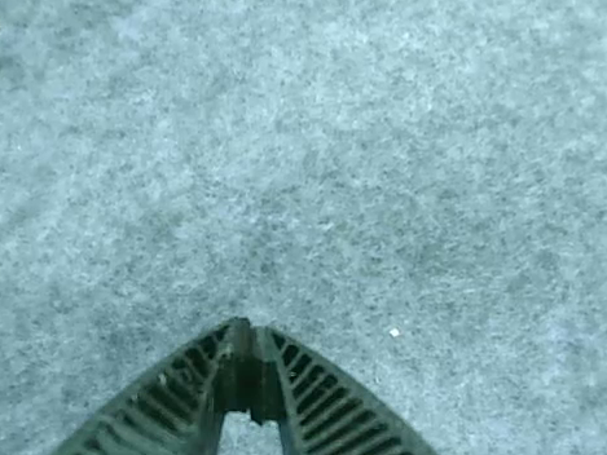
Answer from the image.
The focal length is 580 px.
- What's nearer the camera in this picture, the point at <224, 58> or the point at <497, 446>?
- the point at <497, 446>
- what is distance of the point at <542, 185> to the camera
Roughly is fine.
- 165 mm
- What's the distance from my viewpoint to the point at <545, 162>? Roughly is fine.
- 167 mm
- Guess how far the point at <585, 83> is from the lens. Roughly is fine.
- 176 mm
